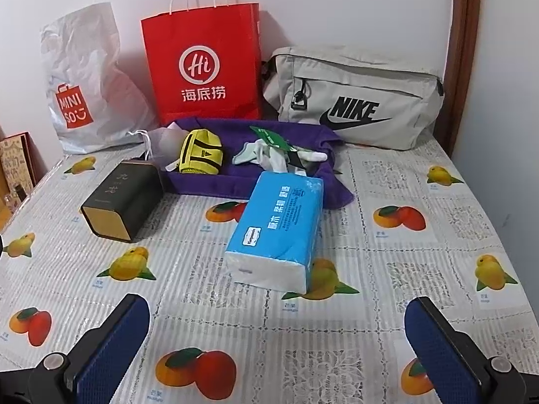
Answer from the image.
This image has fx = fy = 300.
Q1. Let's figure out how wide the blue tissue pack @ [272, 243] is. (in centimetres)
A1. 8.9 cm

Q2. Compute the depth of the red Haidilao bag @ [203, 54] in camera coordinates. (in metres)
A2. 0.537 m

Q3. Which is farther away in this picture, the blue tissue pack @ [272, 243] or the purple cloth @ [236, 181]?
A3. The purple cloth

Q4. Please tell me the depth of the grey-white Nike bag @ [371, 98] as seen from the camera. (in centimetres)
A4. 54.1 cm

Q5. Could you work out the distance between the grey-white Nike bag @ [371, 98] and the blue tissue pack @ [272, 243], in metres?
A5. 0.382 m

